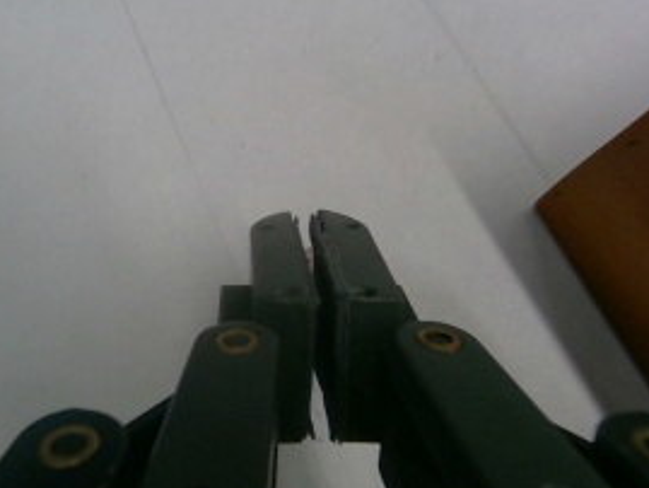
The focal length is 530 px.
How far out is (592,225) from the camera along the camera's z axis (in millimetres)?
136

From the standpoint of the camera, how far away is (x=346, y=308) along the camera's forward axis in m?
0.076

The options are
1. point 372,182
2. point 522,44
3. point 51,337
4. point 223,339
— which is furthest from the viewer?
point 522,44

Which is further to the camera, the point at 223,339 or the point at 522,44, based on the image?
the point at 522,44

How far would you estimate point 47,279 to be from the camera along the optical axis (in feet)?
0.435

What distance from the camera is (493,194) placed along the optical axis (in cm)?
15.4

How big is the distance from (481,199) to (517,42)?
0.057 m

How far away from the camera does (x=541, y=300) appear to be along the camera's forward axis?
14.6cm

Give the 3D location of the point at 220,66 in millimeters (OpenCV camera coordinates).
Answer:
(-32, -55, 158)

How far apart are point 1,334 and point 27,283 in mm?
14

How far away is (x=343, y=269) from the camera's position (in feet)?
0.273

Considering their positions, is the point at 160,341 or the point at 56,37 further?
the point at 56,37

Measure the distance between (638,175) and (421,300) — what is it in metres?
0.055

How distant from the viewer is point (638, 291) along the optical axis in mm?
131

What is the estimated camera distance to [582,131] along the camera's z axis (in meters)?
0.164

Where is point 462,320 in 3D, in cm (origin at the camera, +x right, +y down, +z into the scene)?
(3.5, 1.9, 14.2)

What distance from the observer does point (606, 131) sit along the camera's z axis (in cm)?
16.5

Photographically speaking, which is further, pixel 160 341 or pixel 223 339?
pixel 160 341

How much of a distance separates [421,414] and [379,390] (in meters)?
0.015

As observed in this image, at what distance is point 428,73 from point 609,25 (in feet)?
0.209

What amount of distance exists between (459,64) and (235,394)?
0.140 metres

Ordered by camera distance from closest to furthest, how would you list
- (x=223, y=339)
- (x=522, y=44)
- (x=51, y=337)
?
(x=223, y=339), (x=51, y=337), (x=522, y=44)

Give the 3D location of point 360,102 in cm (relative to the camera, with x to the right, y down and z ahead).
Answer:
(1.0, -4.3, 15.9)
